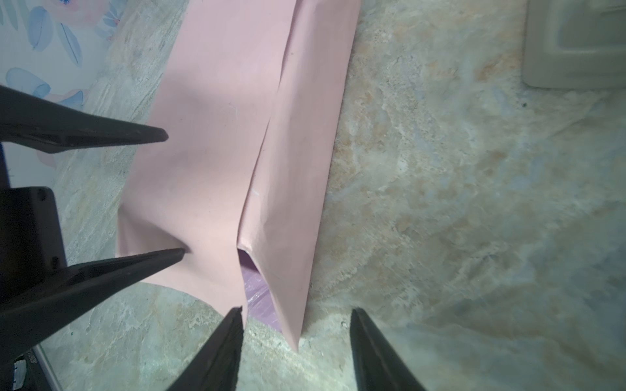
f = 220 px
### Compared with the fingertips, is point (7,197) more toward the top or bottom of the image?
top

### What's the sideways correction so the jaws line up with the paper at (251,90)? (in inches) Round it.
1 to the left

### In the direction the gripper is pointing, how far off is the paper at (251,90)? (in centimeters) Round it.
9

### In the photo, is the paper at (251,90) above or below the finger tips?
above

